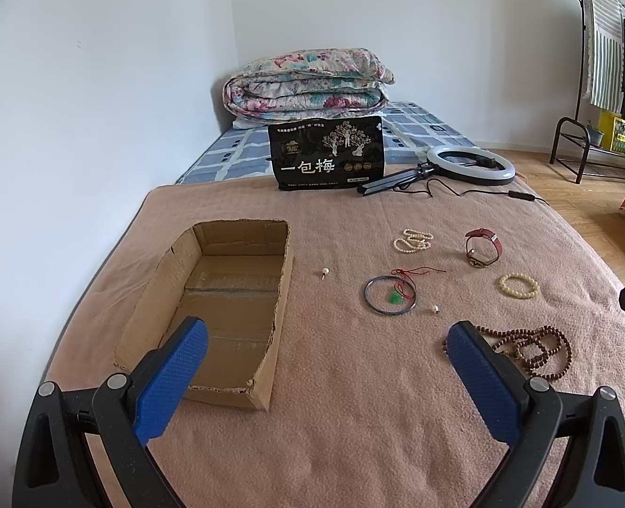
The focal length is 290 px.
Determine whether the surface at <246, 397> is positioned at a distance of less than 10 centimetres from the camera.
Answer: No.
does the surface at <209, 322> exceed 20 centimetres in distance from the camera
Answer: Yes.
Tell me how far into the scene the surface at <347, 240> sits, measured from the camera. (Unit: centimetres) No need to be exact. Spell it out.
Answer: Forty-seven centimetres.
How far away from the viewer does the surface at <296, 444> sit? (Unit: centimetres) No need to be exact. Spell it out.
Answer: Twenty-four centimetres.
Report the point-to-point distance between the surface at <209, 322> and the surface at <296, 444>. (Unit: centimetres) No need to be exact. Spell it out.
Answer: Nineteen centimetres.
